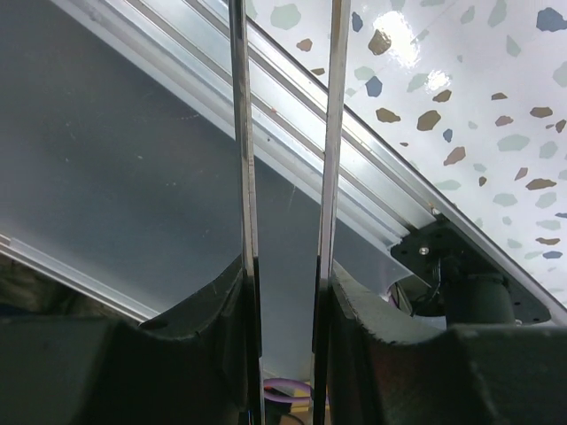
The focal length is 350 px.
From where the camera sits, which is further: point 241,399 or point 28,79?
point 28,79

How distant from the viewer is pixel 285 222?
372 mm

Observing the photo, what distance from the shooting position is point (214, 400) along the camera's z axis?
2.57 inches

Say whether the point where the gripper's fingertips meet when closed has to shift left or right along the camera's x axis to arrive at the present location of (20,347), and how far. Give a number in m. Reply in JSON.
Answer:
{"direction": "left", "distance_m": 0.024}

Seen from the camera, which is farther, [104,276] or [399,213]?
[104,276]

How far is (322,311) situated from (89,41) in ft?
0.940

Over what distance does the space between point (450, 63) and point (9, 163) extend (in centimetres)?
46.4

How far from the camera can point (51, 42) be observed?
277 mm

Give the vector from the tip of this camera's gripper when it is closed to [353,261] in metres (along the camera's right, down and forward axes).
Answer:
(0.074, 0.032, 0.252)

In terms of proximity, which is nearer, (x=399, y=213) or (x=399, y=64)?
(x=399, y=64)

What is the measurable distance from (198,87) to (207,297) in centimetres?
23.1

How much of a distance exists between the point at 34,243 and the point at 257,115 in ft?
1.485

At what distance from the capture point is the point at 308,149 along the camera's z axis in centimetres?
30.3

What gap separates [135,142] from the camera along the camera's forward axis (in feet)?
1.097

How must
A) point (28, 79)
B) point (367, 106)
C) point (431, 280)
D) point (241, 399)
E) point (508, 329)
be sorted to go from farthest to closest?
point (431, 280) > point (28, 79) > point (367, 106) > point (241, 399) > point (508, 329)

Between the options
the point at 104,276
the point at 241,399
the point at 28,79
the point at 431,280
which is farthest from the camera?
the point at 104,276

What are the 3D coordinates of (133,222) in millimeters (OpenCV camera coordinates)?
(-195, 6, 430)

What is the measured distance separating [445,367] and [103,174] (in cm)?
41.3

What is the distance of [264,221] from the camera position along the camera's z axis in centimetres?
37.7

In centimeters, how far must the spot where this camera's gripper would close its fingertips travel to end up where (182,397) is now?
9.9

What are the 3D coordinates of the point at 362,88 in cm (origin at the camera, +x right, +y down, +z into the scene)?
(5.3, -9.6, 25.6)

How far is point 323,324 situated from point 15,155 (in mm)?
433

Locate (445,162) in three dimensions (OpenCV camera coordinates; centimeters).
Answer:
(12.8, -4.6, 28.7)

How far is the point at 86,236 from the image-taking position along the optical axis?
18.83 inches

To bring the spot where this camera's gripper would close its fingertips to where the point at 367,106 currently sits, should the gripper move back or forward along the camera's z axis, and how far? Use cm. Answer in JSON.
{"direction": "forward", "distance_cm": 11.7}

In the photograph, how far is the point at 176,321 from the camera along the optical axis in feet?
0.247

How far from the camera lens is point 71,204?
42.9 centimetres
